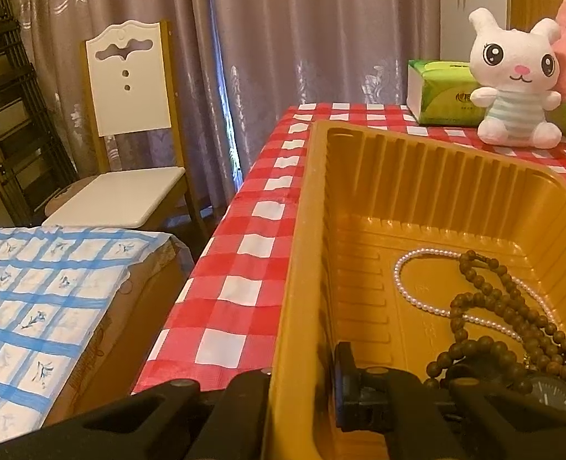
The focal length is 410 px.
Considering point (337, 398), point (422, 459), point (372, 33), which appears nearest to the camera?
point (422, 459)

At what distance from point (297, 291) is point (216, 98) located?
1.550 m

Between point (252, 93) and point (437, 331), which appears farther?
point (252, 93)

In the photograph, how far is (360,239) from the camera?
289 mm

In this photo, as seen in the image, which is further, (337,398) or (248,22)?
(248,22)

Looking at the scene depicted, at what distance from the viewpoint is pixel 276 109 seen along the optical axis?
1.567 metres

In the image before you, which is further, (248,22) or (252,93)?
(252,93)

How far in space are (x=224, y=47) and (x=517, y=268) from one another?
1.443m

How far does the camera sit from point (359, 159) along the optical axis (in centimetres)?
30.0

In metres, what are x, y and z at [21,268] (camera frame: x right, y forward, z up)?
(-0.653, 0.874, -0.084)

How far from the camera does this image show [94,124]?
1.423m

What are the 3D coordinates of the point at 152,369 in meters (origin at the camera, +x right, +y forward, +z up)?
(-0.083, 0.239, -0.085)

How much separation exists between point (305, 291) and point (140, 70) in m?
1.375

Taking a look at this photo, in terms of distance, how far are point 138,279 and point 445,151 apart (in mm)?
706

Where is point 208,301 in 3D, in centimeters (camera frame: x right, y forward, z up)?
(-5.3, 28.4, -4.9)

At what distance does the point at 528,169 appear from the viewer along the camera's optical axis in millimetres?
283

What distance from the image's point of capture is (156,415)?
73 mm

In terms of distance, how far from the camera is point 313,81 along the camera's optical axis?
4.824 ft

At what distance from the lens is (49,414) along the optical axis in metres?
0.523

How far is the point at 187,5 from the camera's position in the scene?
1367 millimetres

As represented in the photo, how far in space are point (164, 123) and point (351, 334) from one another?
4.283 feet

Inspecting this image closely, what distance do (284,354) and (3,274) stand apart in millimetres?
1038

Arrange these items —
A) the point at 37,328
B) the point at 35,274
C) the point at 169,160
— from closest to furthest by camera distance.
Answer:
the point at 37,328 < the point at 35,274 < the point at 169,160
